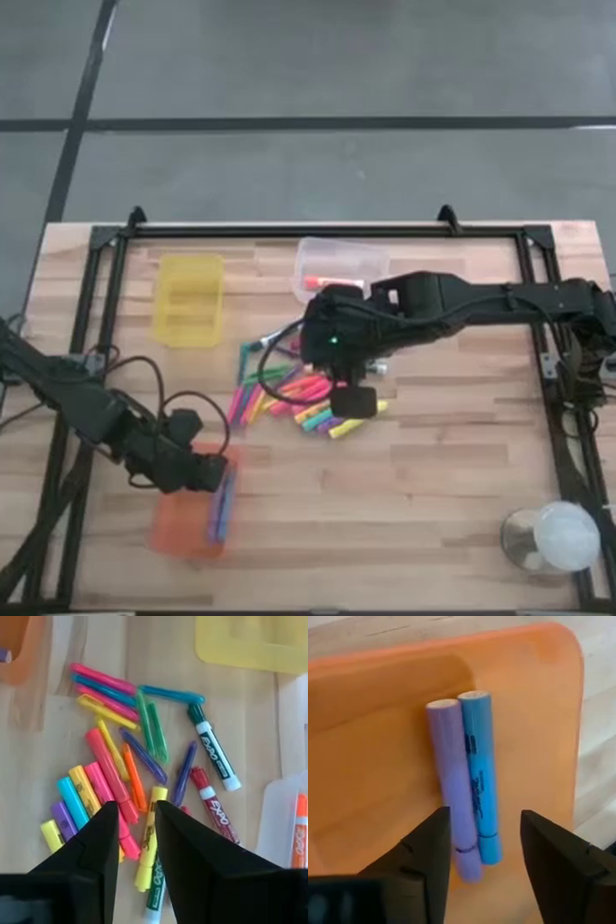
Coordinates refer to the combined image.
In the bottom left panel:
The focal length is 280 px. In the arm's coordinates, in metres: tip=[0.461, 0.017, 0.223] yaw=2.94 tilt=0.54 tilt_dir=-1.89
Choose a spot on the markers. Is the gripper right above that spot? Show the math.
Markers: pixel (108, 765)
Going straight down, the gripper lands at: (110, 816)
Error right in the picture ≈ -0.004 m
Error up in the picture ≈ 0.059 m
Picture right, in the arm's axes = (cos(yaw), sin(yaw)) = (cos(2.94), sin(2.94)) = (-0.980, 0.200)
Picture up, in the arm's axes = (-sin(yaw), cos(yaw)) = (-0.200, -0.980)
Move = error right × picture right + error up × picture up = -0.004 × (-0.980, 0.200) + 0.059 × (-0.200, -0.980) = (-0.008, -0.059) m
New position = tip + move = (0.461, 0.017) + (-0.008, -0.059) = (0.453, -0.042) m
Length of the move = √((-0.008)² + (-0.059)²) = 0.060 m
Lined up (within 0.02 m)? 0.060 ≥ 0.02, so no
